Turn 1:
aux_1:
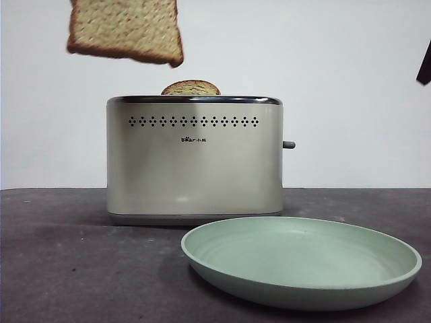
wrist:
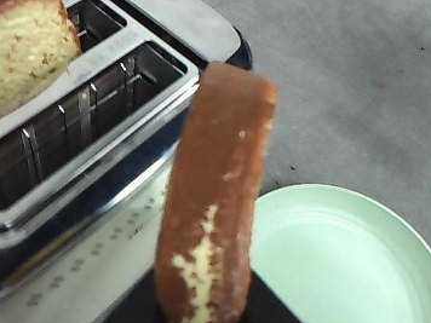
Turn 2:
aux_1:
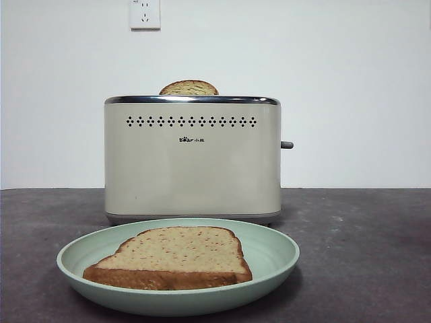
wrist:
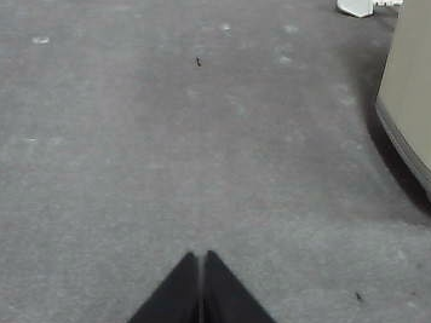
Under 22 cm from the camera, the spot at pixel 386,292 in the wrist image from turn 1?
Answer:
nope
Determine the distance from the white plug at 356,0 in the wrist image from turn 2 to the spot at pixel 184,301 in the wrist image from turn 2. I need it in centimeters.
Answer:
54.5
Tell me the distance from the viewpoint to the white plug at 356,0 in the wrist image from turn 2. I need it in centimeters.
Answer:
58.3
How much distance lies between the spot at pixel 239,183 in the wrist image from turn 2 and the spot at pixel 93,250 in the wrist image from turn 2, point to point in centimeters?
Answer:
10.0
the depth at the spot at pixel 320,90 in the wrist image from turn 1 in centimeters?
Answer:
60.0
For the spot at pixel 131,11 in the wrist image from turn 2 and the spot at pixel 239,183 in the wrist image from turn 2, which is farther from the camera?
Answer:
spot at pixel 131,11 in the wrist image from turn 2
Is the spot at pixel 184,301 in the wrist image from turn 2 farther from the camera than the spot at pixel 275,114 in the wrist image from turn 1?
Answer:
nope
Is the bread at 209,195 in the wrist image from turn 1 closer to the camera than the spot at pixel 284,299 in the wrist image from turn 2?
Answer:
yep
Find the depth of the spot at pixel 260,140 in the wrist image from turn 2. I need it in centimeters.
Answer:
38.0
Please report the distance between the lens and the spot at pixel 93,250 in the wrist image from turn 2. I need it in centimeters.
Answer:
28.7
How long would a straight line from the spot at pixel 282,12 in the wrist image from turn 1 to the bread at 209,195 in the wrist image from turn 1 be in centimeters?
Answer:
60.7
